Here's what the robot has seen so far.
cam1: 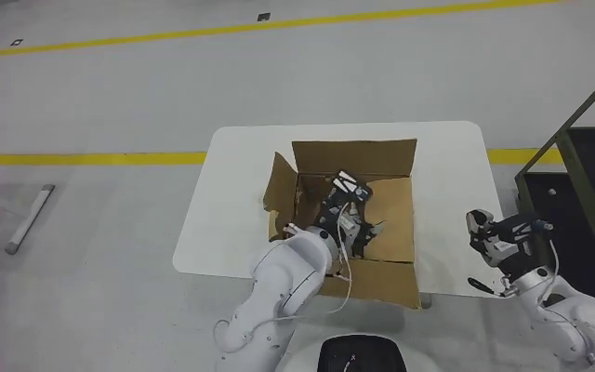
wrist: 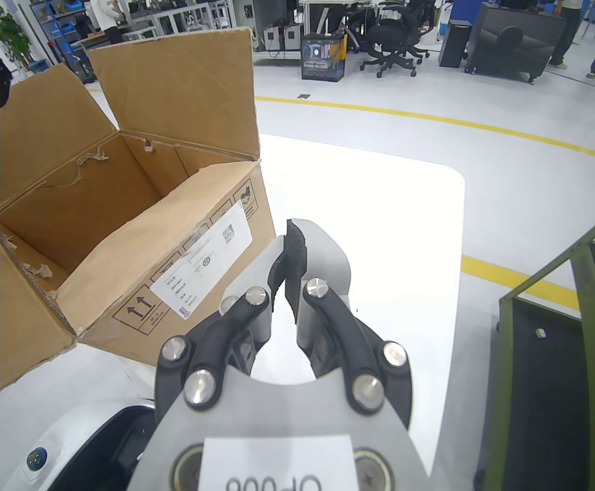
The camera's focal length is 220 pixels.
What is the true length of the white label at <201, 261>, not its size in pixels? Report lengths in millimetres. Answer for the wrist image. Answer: 123 mm.
